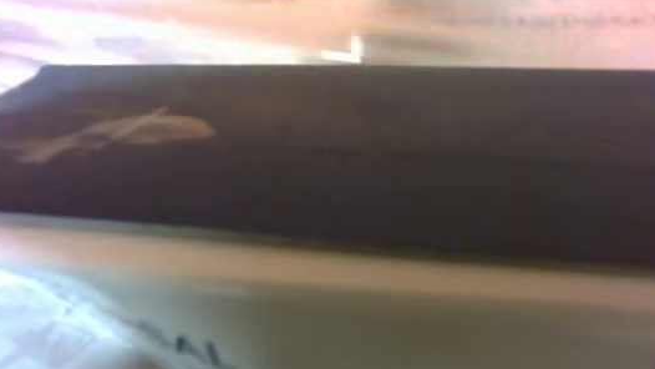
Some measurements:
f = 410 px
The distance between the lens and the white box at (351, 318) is 0.054 metres.
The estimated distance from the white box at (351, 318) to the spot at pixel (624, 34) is 0.137 metres.
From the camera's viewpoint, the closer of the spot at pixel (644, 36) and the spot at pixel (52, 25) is the spot at pixel (644, 36).
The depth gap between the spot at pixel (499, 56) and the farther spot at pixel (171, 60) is 0.029 metres.
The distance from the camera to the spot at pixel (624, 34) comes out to 0.126 metres.
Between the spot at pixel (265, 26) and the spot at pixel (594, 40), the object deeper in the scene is the spot at pixel (265, 26).
